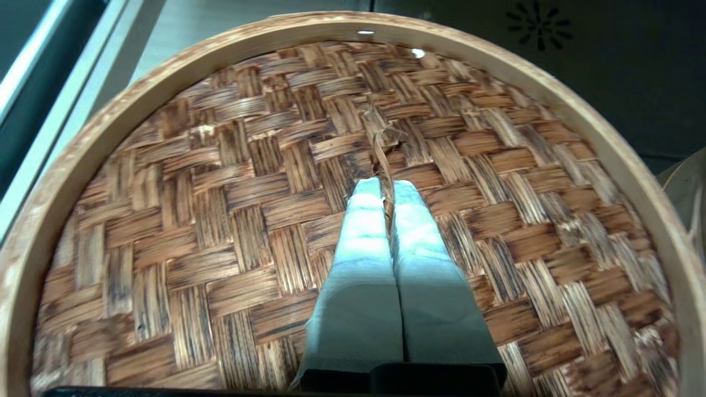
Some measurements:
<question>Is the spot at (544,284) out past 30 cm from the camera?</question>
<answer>No</answer>
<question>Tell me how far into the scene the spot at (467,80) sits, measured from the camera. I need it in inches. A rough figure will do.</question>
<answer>The camera is 8 in from the spot at (467,80).</answer>
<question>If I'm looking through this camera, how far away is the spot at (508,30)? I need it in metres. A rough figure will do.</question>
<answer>0.42 m, roughly.</answer>
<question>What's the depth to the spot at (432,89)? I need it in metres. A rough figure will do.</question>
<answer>0.19 m or so.</answer>
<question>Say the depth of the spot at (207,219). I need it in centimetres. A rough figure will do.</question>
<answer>Somewhere near 15 cm.</answer>
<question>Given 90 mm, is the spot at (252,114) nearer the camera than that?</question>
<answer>No</answer>
